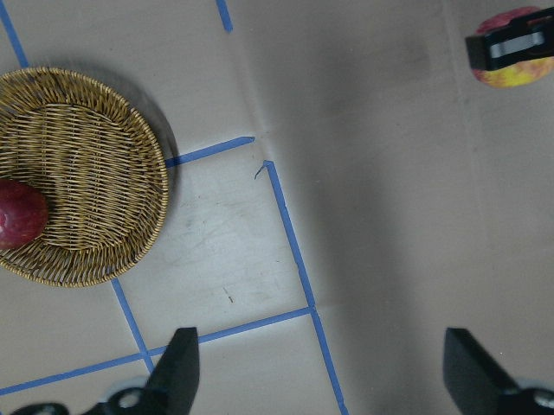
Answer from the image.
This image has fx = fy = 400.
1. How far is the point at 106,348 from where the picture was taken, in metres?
0.535 meters
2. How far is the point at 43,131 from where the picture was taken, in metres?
0.471 meters
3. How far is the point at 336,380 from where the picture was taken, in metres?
0.549 meters
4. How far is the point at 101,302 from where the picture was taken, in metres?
0.521 meters
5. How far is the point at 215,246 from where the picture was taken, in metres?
0.507 meters
